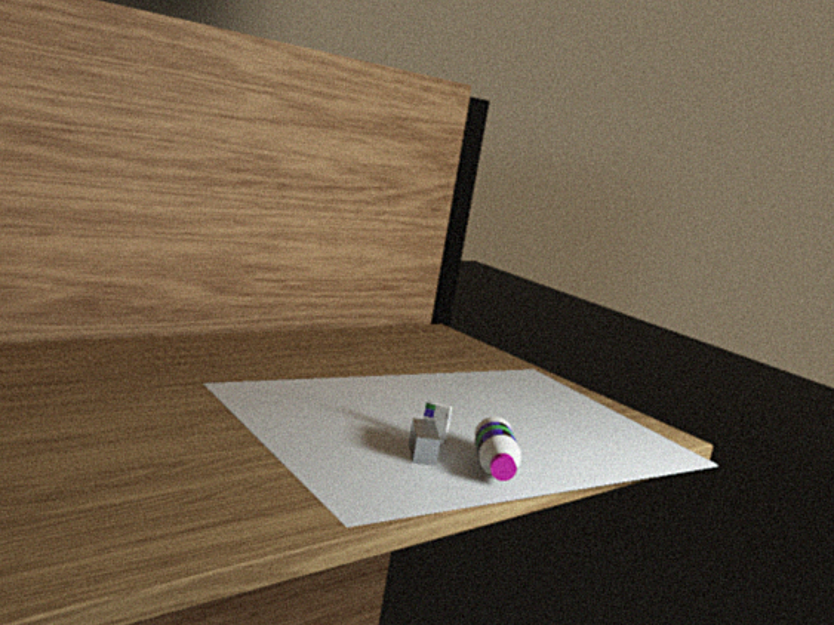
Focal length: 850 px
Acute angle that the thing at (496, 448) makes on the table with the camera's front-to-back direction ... 4°
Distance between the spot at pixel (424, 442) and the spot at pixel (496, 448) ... 8 centimetres
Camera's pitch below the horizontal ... 13°
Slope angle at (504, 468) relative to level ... 90°
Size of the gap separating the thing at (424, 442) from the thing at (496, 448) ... 5 centimetres
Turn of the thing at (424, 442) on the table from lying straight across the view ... 85°
